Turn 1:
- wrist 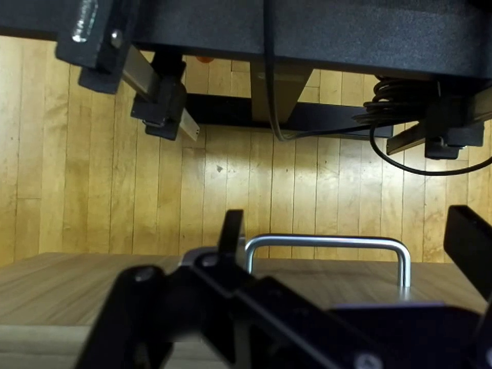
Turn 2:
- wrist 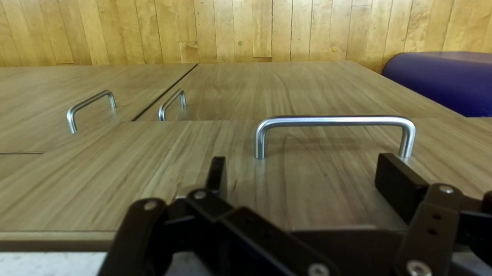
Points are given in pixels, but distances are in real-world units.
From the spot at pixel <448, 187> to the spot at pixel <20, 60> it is 112.3 centimeters.
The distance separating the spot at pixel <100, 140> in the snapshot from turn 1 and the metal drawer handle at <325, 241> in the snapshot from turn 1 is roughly 86.5 centimeters.
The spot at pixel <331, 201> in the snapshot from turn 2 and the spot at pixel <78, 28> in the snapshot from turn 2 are 94.2 centimeters apart.
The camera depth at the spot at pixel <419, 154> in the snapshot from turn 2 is 20.4 centimeters.
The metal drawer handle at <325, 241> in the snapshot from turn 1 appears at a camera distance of 23.4 centimeters.
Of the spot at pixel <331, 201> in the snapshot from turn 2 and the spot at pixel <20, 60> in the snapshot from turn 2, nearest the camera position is the spot at pixel <331, 201> in the snapshot from turn 2.
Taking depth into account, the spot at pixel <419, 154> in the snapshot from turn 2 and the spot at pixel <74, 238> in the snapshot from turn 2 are 22.1 centimeters apart.
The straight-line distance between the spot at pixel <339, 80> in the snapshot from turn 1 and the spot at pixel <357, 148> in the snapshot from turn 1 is 17.8 centimeters.
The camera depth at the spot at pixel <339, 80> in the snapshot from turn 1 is 91.4 centimeters.
